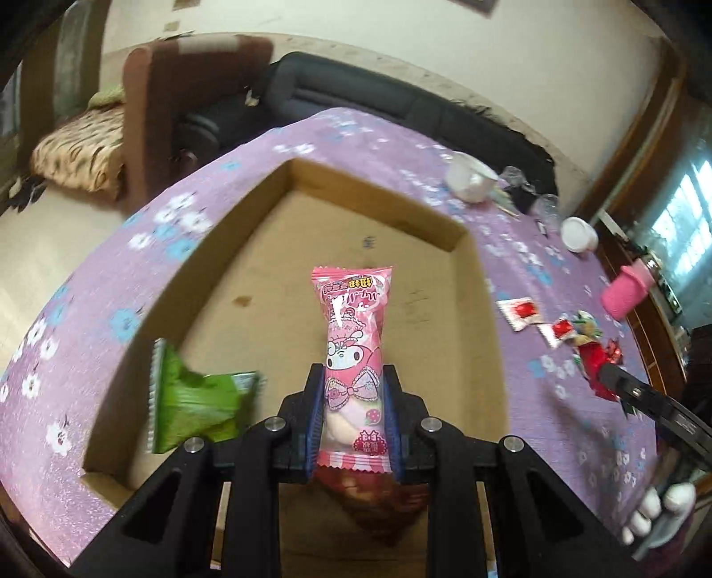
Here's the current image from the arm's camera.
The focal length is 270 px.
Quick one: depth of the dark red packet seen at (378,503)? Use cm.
The dark red packet seen at (378,503) sits about 9.6 cm away.

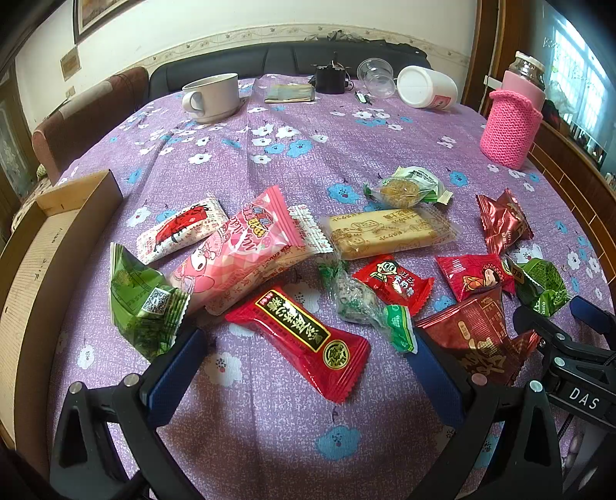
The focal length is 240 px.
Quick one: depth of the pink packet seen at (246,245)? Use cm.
The pink packet seen at (246,245) sits about 9.7 cm away.

